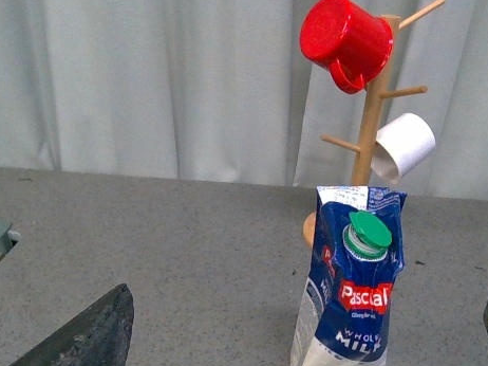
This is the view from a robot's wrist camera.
### What's the range from the camera to the red mug (cm)?
38.9cm

### Width of the red mug please. Measure in cm.
9.2cm

### Judging from the image, how far is the red mug near (344,29) from the milk near (349,312) (cm)?
26.3cm

